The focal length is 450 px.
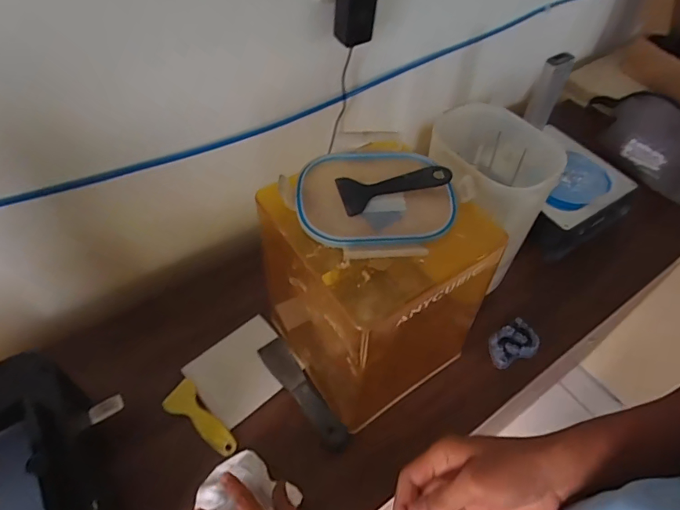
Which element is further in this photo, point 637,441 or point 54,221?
point 54,221

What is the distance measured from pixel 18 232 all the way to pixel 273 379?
38.9 cm

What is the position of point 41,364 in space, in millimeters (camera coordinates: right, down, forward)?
(-343, 125, 544)

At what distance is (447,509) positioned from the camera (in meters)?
0.390

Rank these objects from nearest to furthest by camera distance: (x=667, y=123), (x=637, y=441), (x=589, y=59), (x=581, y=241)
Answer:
1. (x=637, y=441)
2. (x=581, y=241)
3. (x=667, y=123)
4. (x=589, y=59)

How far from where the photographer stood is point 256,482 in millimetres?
567

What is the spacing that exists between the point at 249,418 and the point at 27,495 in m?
0.265

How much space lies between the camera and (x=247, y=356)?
69.0cm

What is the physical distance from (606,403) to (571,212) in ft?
3.429

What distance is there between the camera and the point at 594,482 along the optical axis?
38.3 cm

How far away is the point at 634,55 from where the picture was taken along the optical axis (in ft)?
3.393

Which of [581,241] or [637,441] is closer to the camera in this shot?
[637,441]

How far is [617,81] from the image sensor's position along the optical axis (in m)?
1.062

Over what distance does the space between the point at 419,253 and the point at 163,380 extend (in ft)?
1.578

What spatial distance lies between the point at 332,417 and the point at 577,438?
0.331 metres

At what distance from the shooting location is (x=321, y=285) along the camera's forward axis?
0.456 m

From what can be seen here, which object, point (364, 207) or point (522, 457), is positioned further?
point (364, 207)

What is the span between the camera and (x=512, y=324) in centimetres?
72.1

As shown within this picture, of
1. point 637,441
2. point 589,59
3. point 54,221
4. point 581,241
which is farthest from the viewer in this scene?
point 589,59

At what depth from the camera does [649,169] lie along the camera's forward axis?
92.6 centimetres

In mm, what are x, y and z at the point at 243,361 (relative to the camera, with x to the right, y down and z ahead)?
(-142, 157, 686)

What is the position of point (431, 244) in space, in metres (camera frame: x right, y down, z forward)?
(0.097, -0.011, 0.469)

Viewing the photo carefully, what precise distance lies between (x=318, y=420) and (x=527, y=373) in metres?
0.331
